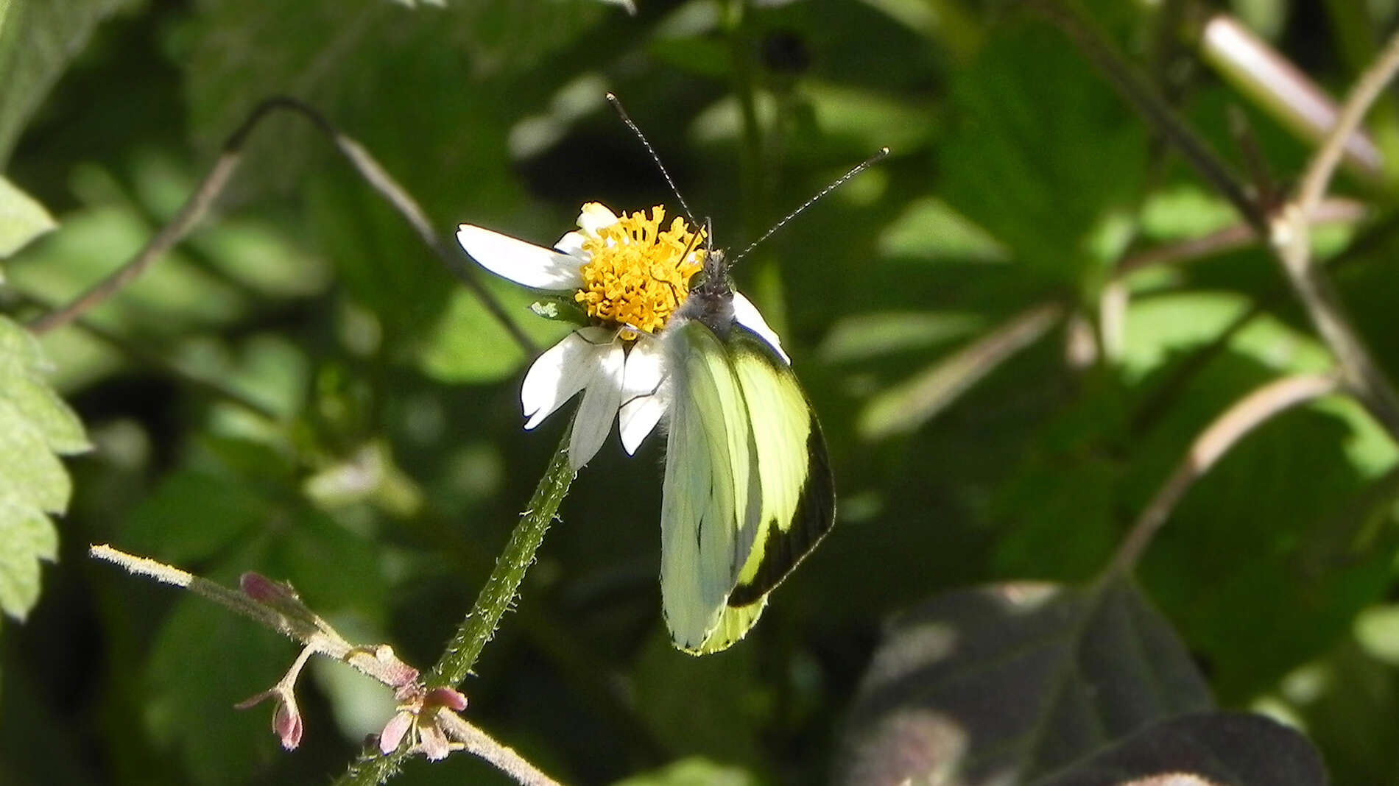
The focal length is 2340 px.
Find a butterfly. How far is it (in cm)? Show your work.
Pixel: (732, 469)
Opposite edges: (718, 251), (732, 642)
Size in the image = sqrt((732 - 718)**2 + (642 - 251)**2) = 391 px
Real size ~ 2.6 cm
Depth = focal length * real size / size in the image = 2340 * 2.6 / 391 = 15.6 cm
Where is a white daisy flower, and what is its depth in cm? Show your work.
Pixel: (615, 310)
Opposite edges: (599, 204), (629, 453)
Size in the image = sqrt((629 - 599)**2 + (453 - 204)**2) = 251 px
Real size ~ 1.7 cm
Depth = focal length * real size / size in the image = 2340 * 1.7 / 251 = 15.8 cm
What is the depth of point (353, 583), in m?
0.200
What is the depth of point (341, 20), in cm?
22.4
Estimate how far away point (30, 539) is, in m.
0.172
